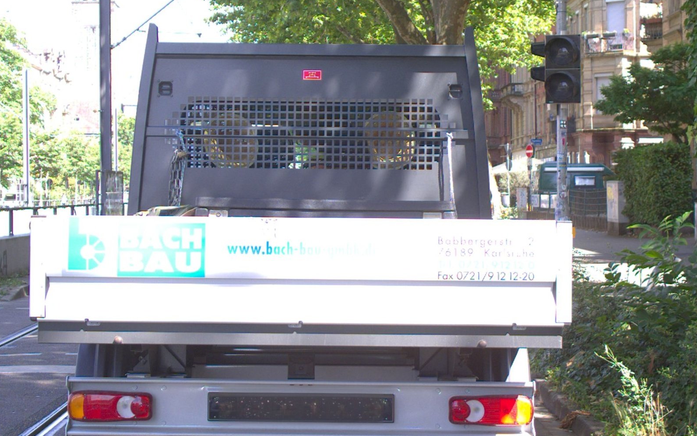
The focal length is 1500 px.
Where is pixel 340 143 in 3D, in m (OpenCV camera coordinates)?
(-0.04, -0.40, 8.13)

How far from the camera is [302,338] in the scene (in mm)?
5764

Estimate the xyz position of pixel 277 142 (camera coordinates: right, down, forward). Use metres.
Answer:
(-0.38, -0.41, 8.13)

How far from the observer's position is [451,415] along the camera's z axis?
6.16 meters

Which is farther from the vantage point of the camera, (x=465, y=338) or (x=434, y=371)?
(x=434, y=371)

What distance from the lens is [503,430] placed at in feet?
20.0

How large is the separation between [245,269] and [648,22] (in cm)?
7509

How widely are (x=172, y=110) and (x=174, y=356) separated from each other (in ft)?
8.13

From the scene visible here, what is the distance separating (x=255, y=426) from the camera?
6.14 metres

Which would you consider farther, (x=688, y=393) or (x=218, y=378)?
(x=688, y=393)

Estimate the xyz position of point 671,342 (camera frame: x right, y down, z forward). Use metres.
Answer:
(2.10, 0.80, 9.75)

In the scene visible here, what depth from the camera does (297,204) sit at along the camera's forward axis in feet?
26.7

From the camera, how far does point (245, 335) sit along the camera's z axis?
5.76 meters

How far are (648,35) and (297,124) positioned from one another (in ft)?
238

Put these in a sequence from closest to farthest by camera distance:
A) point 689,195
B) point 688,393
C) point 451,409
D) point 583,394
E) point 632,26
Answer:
point 451,409, point 688,393, point 583,394, point 689,195, point 632,26

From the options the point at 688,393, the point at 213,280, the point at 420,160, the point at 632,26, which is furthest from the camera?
the point at 632,26

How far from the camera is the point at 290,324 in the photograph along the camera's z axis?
5.72 meters

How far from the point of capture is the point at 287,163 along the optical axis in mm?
8097

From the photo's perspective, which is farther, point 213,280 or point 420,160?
point 420,160

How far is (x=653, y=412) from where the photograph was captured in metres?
9.40

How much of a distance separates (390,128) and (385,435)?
8.02ft

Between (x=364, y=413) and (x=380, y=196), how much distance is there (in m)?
2.19

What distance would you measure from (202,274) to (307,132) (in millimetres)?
2538
